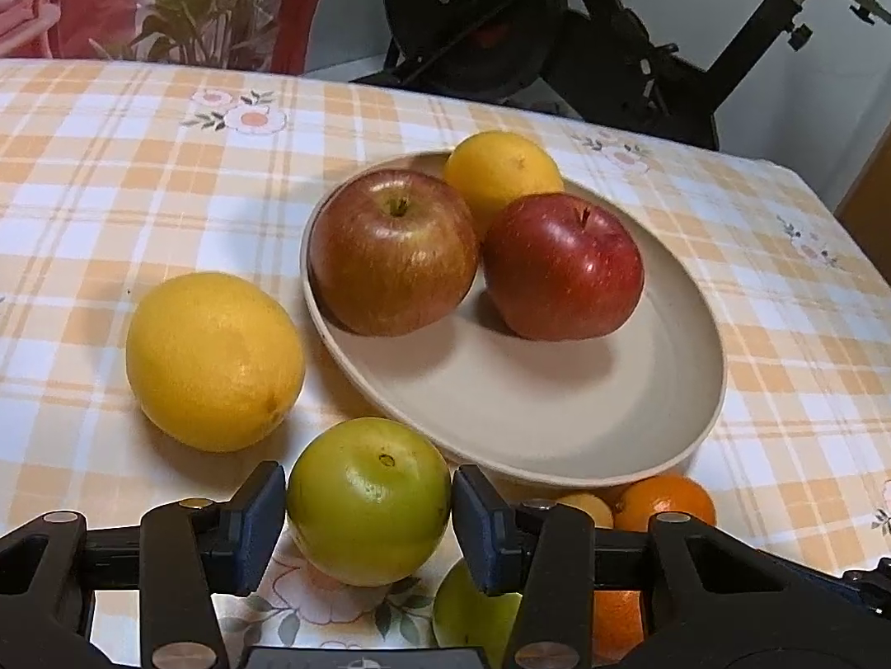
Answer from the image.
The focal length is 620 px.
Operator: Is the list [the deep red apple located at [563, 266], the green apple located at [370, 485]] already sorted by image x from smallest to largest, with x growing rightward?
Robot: no
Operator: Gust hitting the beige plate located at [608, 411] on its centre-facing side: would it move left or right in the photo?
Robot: right
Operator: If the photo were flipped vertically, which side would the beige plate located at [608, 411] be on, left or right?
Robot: right
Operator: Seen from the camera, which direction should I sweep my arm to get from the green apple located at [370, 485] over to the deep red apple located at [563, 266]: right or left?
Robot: right
